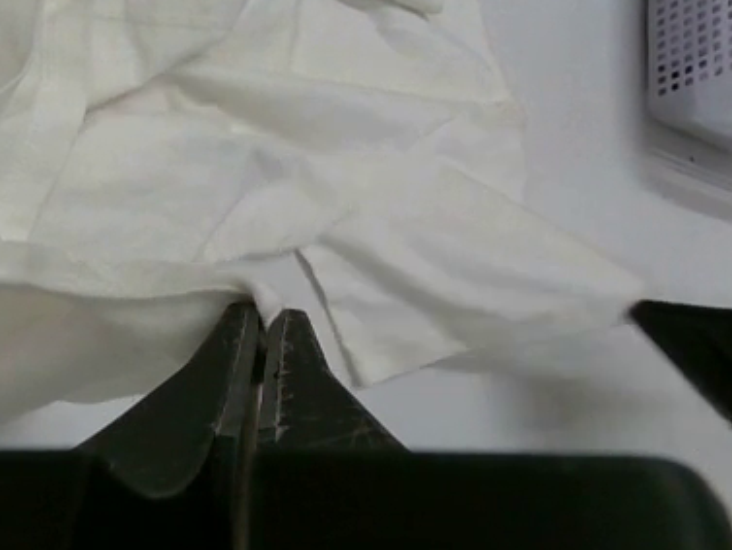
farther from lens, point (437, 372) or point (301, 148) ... Point (437, 372).
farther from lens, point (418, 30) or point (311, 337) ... Point (418, 30).
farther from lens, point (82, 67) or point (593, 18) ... Point (593, 18).
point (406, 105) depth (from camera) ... 449 millimeters.
